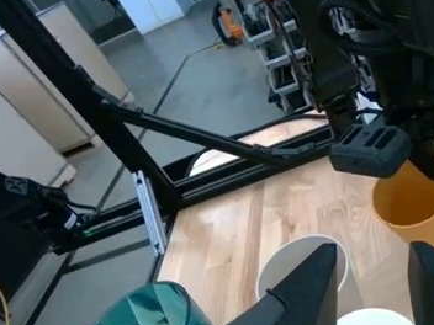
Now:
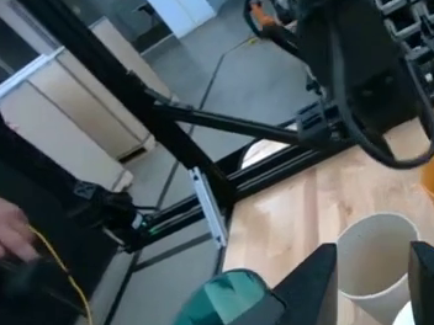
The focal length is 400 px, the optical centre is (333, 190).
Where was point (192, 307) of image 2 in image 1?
[112, 317]
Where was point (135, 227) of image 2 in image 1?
[67, 227]
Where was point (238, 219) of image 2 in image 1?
[180, 228]
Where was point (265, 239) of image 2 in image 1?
[205, 250]
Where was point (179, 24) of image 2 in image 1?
[143, 19]
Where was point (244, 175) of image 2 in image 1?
[191, 183]
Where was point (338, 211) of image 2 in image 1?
[281, 227]
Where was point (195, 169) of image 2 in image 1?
[139, 172]
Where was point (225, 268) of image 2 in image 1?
[158, 277]
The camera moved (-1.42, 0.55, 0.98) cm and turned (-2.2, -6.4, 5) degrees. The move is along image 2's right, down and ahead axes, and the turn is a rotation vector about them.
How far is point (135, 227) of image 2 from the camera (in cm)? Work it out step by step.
Same point in image 1: (67, 227)
Lens distortion: small
Corrected for the turn = (67, 227) rotated by (2.2, 6.4, -5) degrees = (131, 229)
Shift in x = 131 - 135 = -4 px, too small to triangulate
Depth by eye: about 82.6 cm
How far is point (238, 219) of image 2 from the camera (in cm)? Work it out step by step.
Same point in image 1: (180, 228)
Lens distortion: small
Corrected for the turn = (180, 228) rotated by (2.2, 6.4, -5) degrees = (233, 222)
Shift in x = 233 - 238 = -5 px, too small to triangulate
Depth by eye: about 73.5 cm
